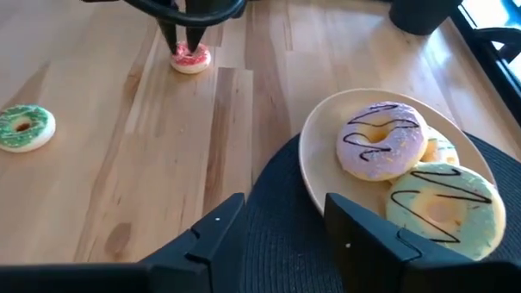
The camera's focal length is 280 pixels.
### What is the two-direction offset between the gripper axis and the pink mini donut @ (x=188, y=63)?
Left 10.2 cm / up 4.2 cm.

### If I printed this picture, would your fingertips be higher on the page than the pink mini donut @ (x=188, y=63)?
No.

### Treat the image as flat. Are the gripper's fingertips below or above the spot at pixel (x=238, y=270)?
Above.

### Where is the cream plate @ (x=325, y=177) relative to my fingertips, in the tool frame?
Right 5.1 cm / down 6.2 cm / forward 15.8 cm.

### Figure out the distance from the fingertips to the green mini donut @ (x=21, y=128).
Roughly 28.6 cm.

